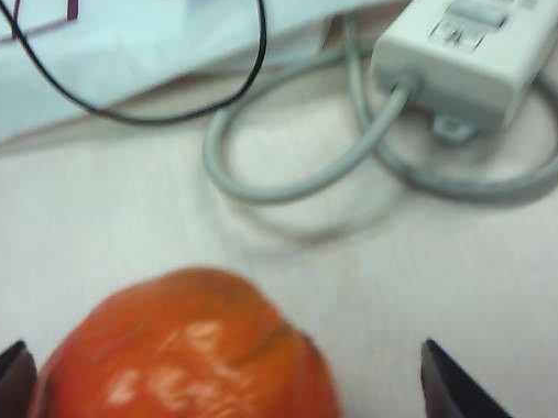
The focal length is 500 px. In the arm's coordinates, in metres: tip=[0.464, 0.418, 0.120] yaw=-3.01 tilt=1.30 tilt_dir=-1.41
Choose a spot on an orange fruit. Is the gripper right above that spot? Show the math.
Orange fruit: pixel (188, 345)
Going straight down, the gripper lands at: (226, 347)
Error right in the image ~ -0.002 m
Error up in the image ~ -0.007 m
Image right, in the arm's axes = (cos(yaw), sin(yaw)) = (cos(-3.01), sin(-3.01)) = (-0.991, -0.131)
Image up, in the arm's axes = (-sin(yaw), cos(yaw)) = (0.131, -0.991)
Move = error right * image right + error up * image up = -0.002 * (-0.991, -0.131) + (-0.007) * (0.131, -0.991) = (0.001, 0.007) m
Target = tip + move = (0.464, 0.418) + (0.001, 0.007) = (0.465, 0.425) m
Distance to move = sqrt(0.001**2 + 0.007**2) = 0.007 m
Lined up (within 0.02 m)? 0.007 < 0.02, so yes
